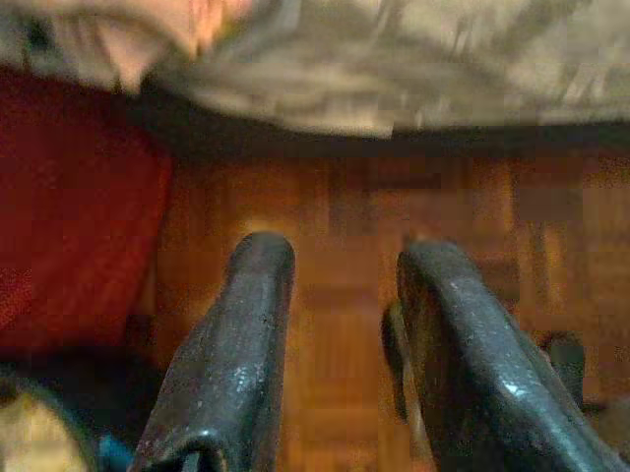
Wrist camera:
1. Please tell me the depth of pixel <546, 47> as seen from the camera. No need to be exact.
36 cm.
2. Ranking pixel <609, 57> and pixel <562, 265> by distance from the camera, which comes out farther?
Pixel <562, 265>.
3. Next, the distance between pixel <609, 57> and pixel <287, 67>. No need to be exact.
31 cm.
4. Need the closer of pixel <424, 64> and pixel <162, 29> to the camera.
Pixel <162, 29>.
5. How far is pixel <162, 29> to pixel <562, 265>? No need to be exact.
71 cm.
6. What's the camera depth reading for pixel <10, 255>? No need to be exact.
40 cm.
